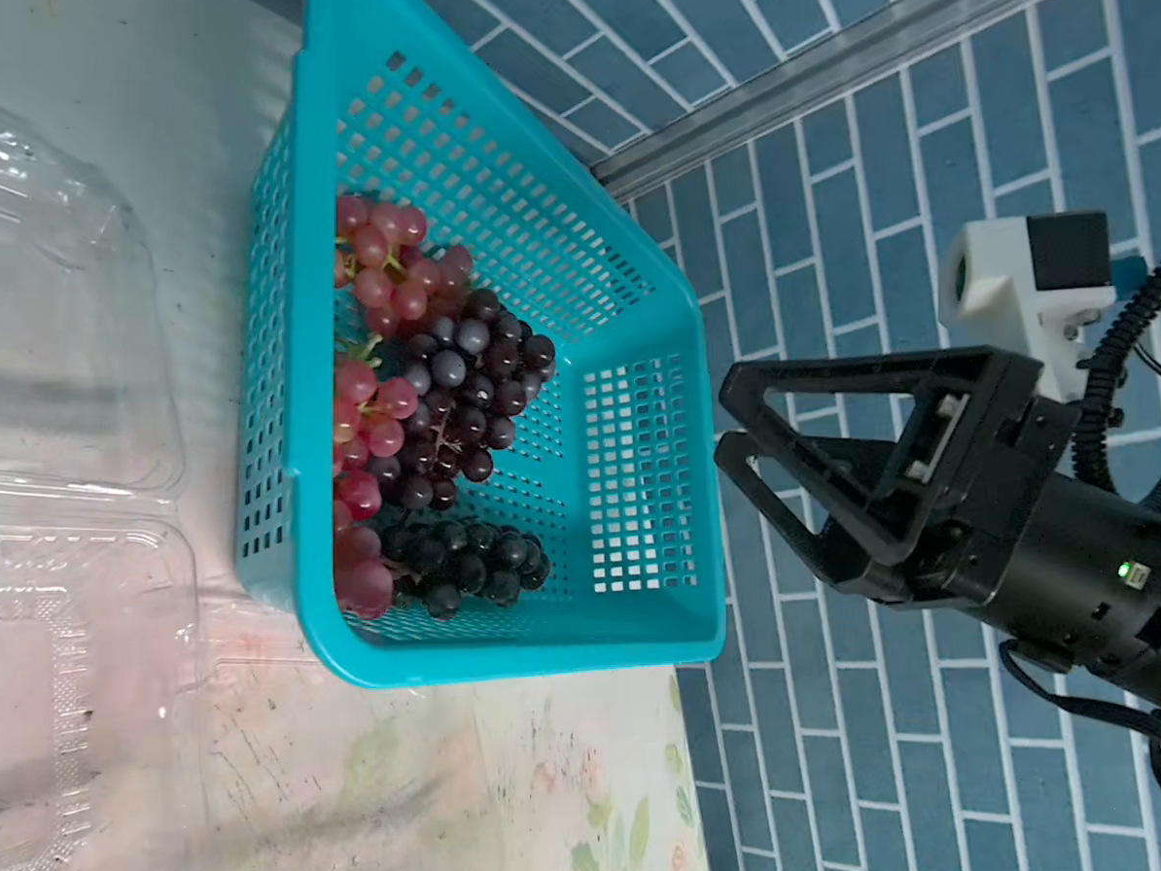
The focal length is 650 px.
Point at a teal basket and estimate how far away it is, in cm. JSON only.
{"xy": [402, 125], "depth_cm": 31.5}
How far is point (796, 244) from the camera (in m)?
0.585
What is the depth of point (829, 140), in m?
0.559
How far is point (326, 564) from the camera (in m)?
0.207
